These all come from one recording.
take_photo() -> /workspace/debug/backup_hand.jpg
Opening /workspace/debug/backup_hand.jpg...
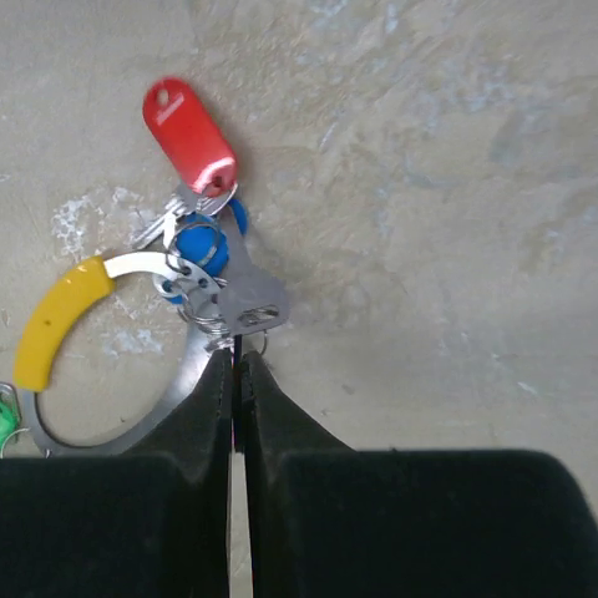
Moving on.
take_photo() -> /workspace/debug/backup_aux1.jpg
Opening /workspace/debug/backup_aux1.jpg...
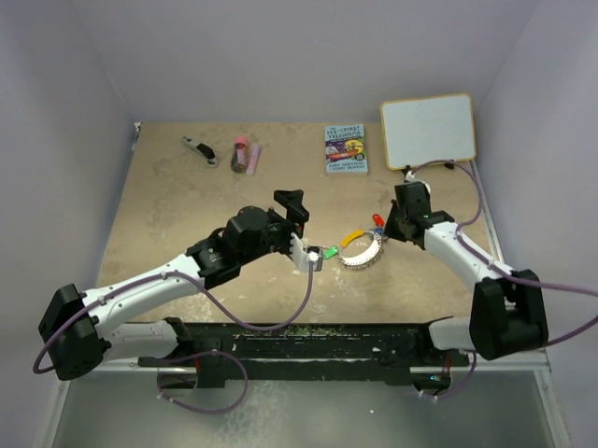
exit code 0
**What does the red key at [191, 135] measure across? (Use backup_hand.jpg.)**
2.2 cm

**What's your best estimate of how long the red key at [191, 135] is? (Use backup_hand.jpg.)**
4.9 cm

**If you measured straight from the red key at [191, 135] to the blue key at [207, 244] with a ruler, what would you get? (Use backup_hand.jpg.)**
4.0 cm

